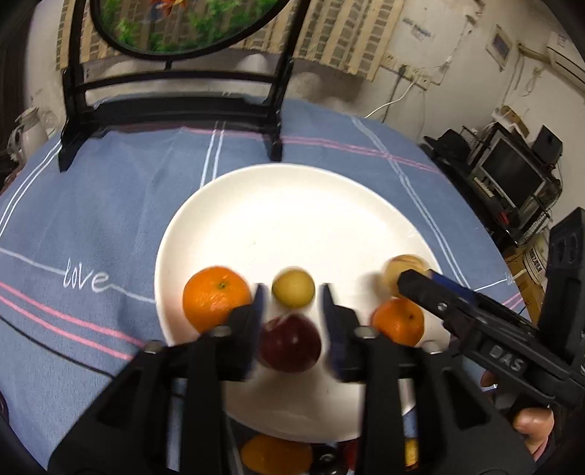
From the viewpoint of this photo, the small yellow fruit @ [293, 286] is 15 cm away.
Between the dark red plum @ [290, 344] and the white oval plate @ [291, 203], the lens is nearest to the dark red plum.
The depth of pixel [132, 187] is 20 cm.
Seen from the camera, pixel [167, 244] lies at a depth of 14 cm.
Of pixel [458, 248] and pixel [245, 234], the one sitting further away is pixel [458, 248].
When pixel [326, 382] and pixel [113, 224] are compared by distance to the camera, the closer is pixel [326, 382].
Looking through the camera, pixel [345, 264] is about 21 cm away.
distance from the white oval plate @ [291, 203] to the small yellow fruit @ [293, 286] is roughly 11 cm
